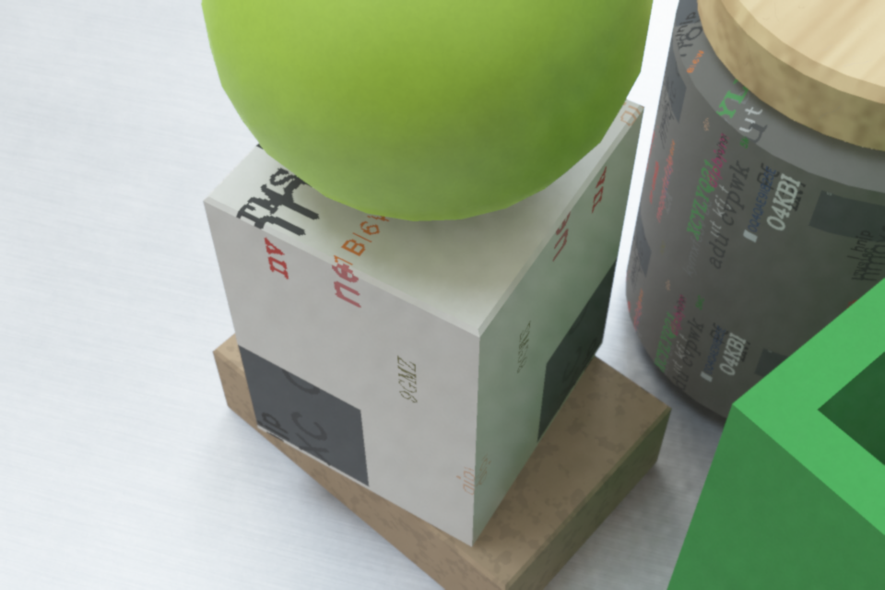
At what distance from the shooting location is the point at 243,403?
0.970ft

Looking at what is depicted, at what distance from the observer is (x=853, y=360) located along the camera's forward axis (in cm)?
17.2

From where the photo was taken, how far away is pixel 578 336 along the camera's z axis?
0.851ft

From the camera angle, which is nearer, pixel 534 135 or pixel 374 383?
pixel 534 135

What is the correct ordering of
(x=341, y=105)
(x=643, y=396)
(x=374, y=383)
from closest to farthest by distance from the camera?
1. (x=341, y=105)
2. (x=374, y=383)
3. (x=643, y=396)

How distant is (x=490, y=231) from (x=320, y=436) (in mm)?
74

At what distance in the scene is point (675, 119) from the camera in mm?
256

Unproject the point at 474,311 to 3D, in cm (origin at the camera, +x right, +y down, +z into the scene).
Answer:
(0.5, 0.3, 19.6)

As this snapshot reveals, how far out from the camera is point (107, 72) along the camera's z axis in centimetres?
38.1

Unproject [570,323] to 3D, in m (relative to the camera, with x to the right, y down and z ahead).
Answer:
(0.026, 0.006, 0.247)

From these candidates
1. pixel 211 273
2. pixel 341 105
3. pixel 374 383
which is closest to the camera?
pixel 341 105

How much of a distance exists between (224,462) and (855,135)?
0.540 ft

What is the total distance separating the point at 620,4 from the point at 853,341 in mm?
58

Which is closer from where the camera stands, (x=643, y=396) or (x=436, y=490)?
(x=436, y=490)

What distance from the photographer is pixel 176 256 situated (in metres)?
0.337

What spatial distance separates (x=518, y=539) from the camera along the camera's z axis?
0.846 feet

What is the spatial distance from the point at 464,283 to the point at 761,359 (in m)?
0.103

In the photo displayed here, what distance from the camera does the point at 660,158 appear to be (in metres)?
0.271

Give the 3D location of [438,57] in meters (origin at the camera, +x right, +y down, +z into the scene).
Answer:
(-0.001, -0.031, 0.162)

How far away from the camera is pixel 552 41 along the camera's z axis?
165mm

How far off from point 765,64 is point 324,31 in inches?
3.80

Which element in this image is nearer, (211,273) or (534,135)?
(534,135)

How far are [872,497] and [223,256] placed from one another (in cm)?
11.9
